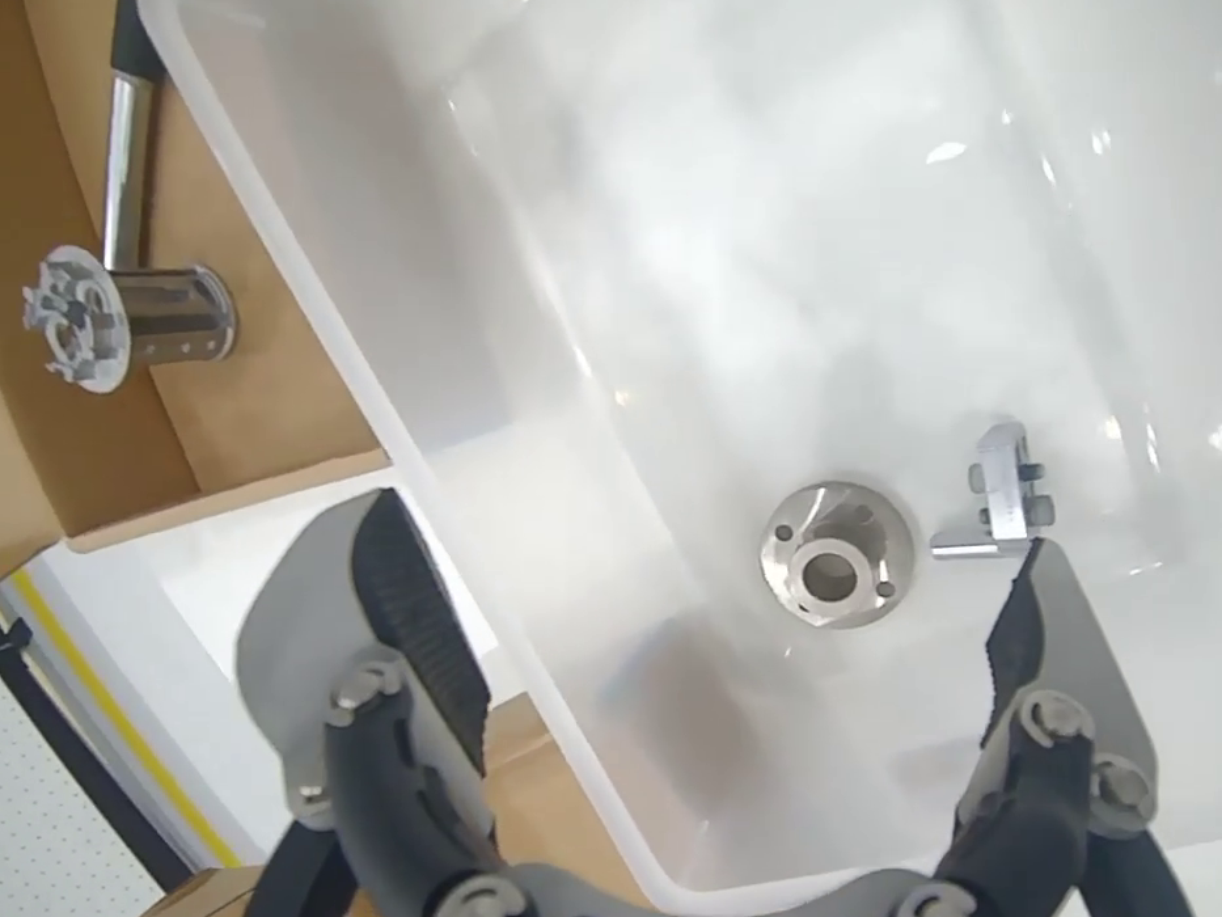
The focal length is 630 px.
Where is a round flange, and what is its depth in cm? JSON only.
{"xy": [833, 548], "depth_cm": 21.7}
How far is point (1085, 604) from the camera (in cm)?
10.2
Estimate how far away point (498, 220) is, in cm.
22.9
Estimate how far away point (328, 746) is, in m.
0.080
